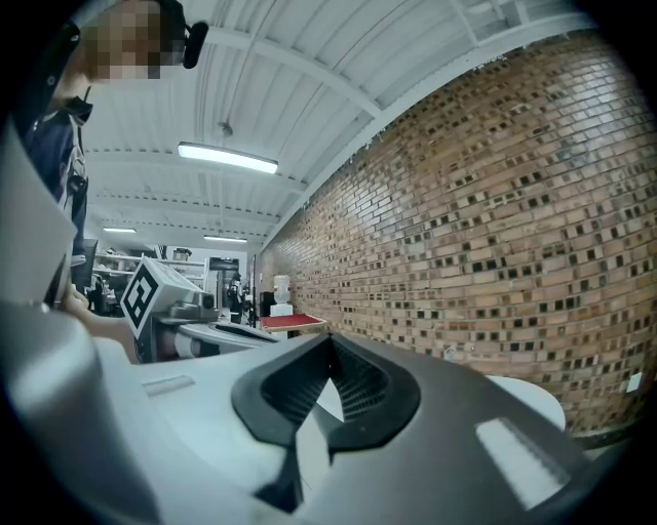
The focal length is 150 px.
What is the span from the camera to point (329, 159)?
6.296 ft

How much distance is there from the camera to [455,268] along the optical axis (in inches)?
27.51

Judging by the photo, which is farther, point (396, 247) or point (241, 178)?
point (241, 178)

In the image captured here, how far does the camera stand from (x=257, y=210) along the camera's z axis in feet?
10.645

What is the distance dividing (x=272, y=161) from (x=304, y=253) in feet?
4.118

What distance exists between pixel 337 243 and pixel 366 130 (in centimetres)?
120.5

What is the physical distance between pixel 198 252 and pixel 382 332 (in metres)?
5.195

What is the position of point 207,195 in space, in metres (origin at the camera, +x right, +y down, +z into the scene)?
(-2.408, -1.174, 2.420)

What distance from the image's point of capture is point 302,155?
1902mm

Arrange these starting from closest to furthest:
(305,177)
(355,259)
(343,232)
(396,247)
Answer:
1. (396,247)
2. (355,259)
3. (343,232)
4. (305,177)

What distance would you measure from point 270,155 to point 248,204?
1.477 m

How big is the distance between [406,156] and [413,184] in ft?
0.812

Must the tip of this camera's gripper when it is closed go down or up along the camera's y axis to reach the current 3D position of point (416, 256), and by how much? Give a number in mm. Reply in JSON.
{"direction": "up", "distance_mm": 47}

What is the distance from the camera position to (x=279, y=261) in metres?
3.162

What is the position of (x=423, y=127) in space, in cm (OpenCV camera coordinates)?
(65.4, -92.5, 83.1)

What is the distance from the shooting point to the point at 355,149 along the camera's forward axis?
1.426 metres

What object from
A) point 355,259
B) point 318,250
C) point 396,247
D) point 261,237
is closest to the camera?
point 396,247

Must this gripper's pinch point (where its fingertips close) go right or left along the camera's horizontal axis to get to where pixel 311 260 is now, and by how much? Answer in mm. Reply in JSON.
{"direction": "left", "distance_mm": 262}

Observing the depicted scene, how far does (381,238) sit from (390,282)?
0.332 meters

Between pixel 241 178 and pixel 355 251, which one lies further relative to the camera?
pixel 241 178

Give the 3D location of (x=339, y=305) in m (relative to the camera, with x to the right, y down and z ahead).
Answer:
(0.066, 0.477, 1.468)

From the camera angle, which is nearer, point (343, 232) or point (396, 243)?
point (396, 243)

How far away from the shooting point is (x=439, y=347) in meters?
0.701

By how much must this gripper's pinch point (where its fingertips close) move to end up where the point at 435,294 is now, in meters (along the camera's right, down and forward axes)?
(0.590, 0.167, 0.666)

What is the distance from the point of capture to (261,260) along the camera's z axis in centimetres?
477.0

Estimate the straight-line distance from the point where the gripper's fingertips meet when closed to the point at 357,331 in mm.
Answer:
1297

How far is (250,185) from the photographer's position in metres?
2.385
